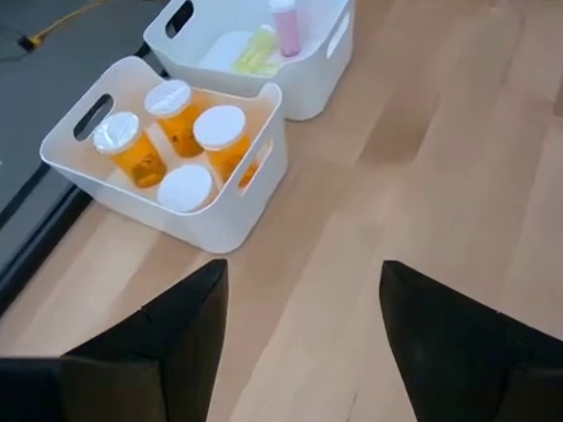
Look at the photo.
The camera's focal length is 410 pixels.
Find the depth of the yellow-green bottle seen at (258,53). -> 496 millimetres
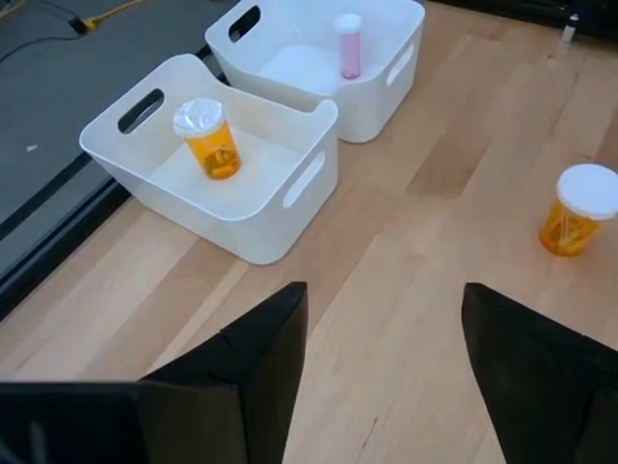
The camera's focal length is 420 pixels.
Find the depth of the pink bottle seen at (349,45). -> 448 millimetres
